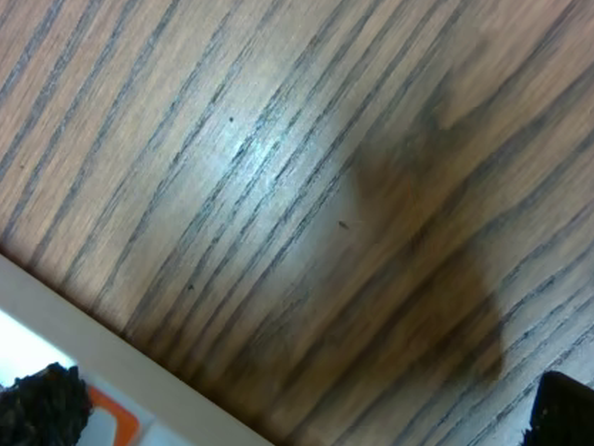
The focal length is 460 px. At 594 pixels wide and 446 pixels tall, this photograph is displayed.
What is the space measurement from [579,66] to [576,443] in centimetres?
7.8

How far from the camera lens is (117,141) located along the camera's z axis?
116mm

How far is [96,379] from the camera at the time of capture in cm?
10.4

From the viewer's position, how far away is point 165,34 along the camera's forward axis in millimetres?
111

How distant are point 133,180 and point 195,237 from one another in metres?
0.021

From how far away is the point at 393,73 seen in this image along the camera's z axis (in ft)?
0.345

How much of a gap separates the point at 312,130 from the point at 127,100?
46 millimetres

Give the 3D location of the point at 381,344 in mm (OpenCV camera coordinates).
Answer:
(21, 30, 113)

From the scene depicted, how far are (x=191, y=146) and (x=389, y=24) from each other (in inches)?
2.13

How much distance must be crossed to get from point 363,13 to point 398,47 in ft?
0.036

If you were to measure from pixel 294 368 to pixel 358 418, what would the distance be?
21 millimetres

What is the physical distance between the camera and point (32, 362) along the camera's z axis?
10.3cm

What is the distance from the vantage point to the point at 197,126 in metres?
0.112

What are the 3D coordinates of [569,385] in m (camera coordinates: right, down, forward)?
(0.050, 0.030, 0.082)

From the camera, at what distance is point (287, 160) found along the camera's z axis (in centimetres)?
11.0

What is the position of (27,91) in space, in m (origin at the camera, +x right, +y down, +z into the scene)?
(-0.067, -0.033, 0.117)

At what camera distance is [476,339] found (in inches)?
4.31

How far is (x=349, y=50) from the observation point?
4.16 inches
